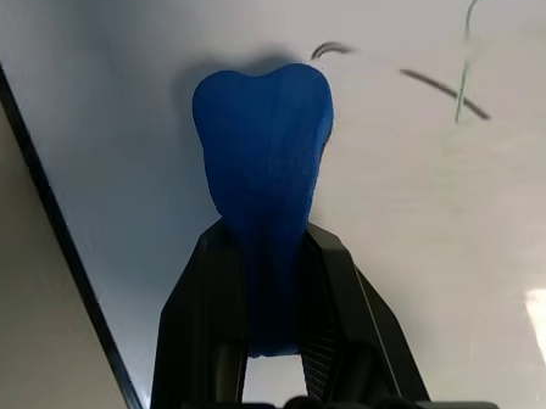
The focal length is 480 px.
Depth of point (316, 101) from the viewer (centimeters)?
12.6
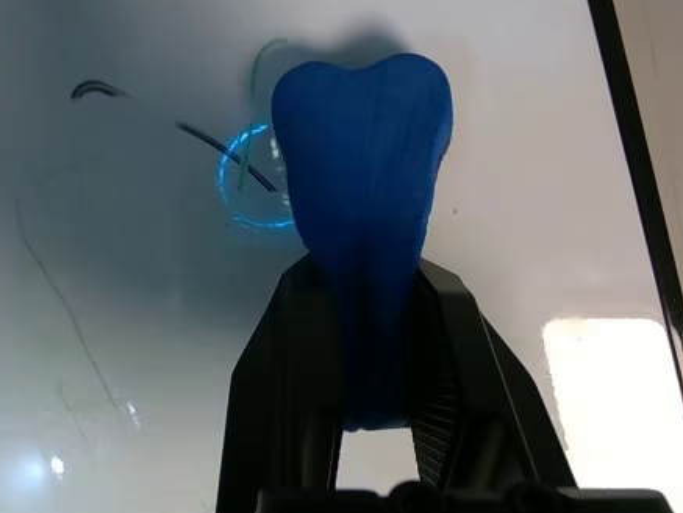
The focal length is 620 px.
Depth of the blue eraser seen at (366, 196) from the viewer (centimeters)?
12.2
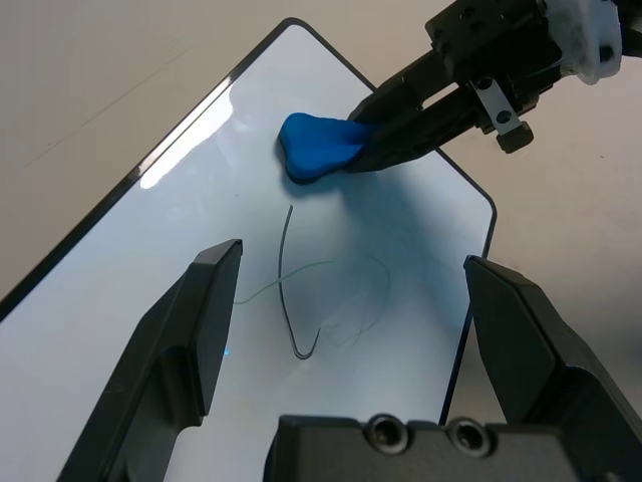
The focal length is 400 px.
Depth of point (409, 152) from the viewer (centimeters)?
23.0
